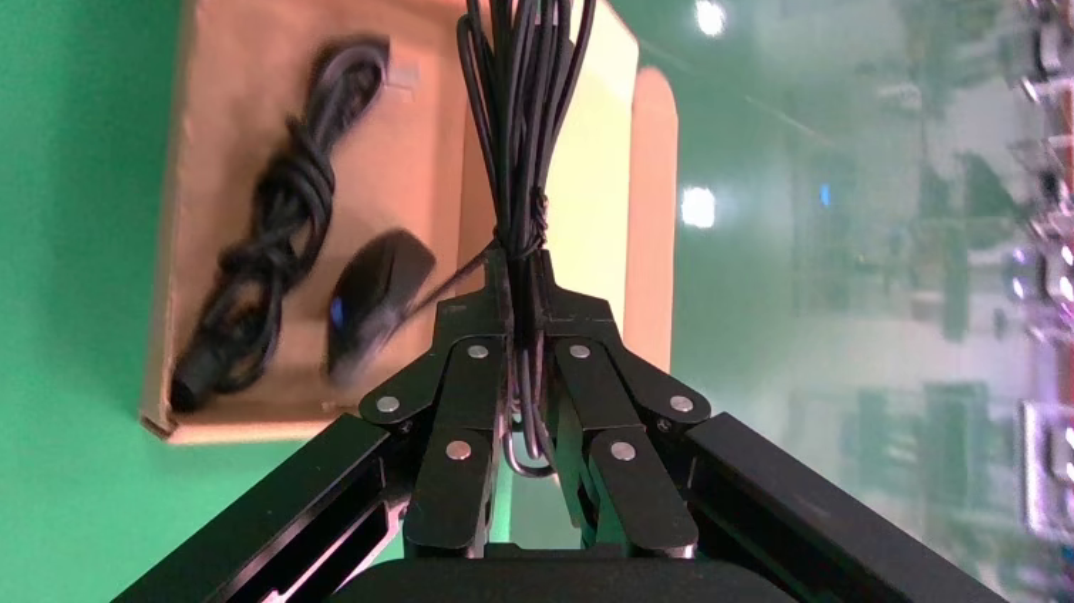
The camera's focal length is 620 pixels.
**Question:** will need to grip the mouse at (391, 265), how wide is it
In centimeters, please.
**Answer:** 4.2 cm

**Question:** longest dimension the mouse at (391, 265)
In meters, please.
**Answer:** 0.087 m

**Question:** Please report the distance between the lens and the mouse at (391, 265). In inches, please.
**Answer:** 13.4 in

